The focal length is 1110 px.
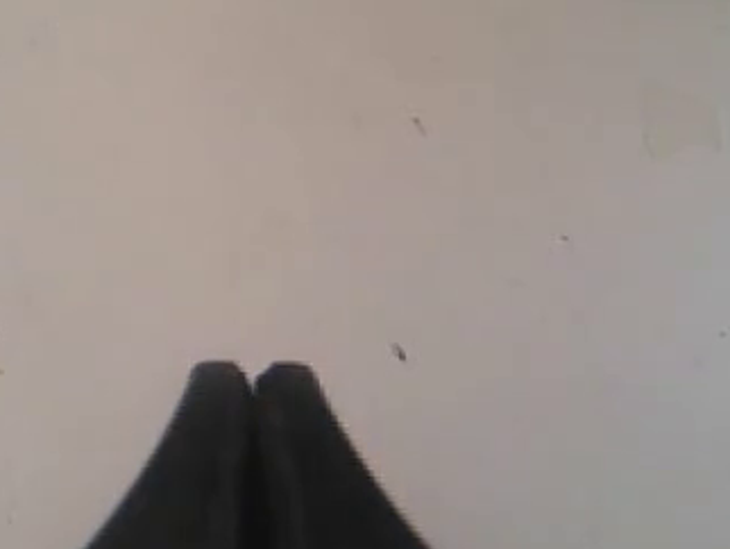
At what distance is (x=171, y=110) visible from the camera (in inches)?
12.02

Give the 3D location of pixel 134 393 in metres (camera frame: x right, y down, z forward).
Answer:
(-0.051, 0.027, 0.249)

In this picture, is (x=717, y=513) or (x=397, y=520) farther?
(x=717, y=513)

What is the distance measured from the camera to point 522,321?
27.1cm

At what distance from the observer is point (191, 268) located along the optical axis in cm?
27.1

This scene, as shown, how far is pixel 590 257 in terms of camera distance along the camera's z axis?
0.939ft

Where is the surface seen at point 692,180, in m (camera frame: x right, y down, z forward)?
(0.086, -0.025, 0.306)

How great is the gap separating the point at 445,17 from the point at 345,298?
11.4 cm

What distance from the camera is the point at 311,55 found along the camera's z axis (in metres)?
0.33

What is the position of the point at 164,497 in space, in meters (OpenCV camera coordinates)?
(-0.016, 0.017, 0.089)

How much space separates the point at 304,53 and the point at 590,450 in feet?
0.46

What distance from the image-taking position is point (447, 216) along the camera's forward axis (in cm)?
29.0

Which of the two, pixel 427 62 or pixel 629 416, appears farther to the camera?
pixel 427 62

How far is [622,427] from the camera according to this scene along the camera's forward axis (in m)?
0.26

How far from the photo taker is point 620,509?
0.24 metres

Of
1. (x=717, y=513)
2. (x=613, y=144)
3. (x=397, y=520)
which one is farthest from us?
(x=613, y=144)

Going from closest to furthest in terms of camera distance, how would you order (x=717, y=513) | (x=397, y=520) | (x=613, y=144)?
(x=397, y=520) < (x=717, y=513) < (x=613, y=144)

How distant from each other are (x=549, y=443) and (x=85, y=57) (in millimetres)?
168

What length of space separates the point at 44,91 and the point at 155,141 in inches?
1.51

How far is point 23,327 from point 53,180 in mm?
47

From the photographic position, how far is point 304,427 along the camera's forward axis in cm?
10.2

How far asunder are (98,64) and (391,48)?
8.7cm

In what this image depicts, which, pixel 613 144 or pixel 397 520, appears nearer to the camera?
pixel 397 520
